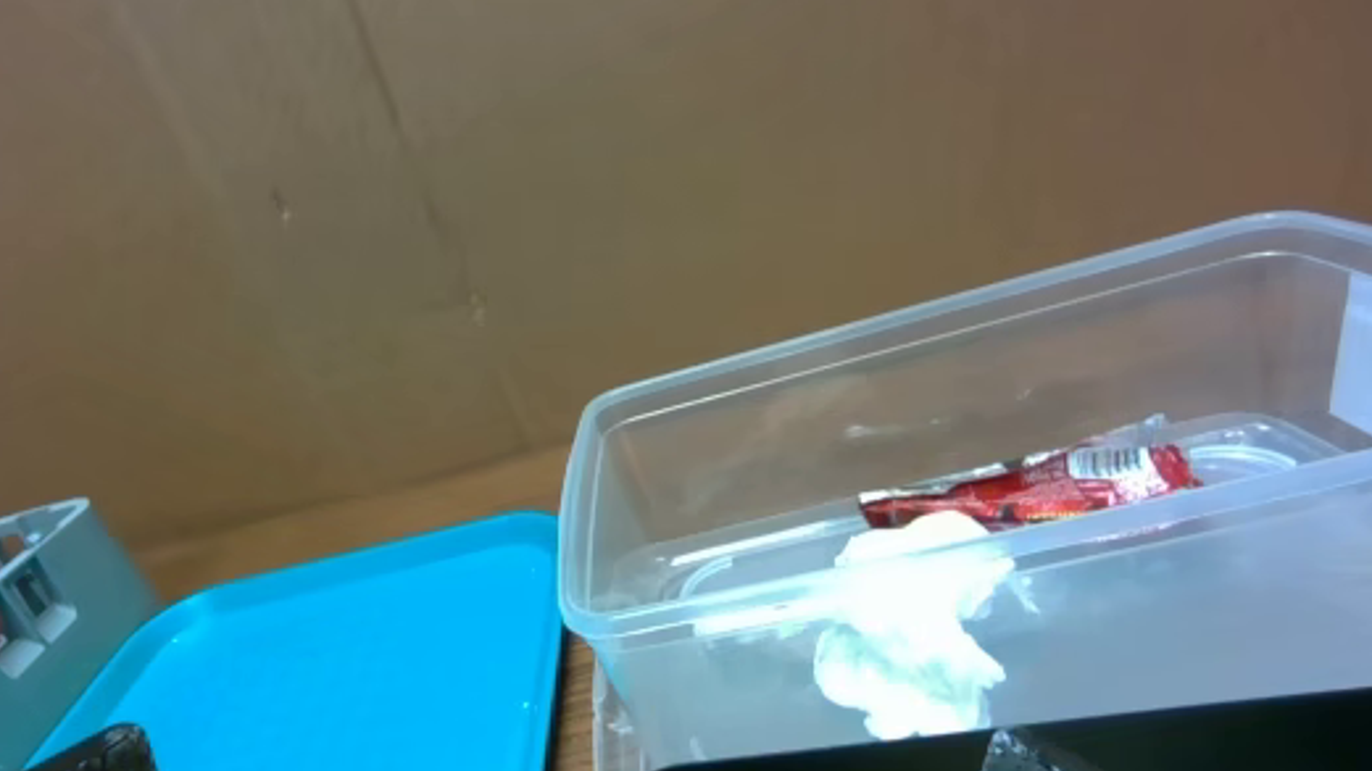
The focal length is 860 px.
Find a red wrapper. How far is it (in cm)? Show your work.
Position in the image: (1059, 485)
Opposite edges: (871, 522), (1186, 459)
Size in the image = sqrt((1186 - 871)^2 + (522 - 459)^2) = 321 px
Physical size ≈ 13.1 cm
Distance from the camera = focal length * physical size / size in the image = 860 * 13.1 / 321 = 35.1 cm
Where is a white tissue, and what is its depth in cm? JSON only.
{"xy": [901, 664], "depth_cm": 27.0}
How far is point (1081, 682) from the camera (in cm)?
27.0
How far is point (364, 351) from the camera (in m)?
0.633
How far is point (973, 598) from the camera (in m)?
0.247
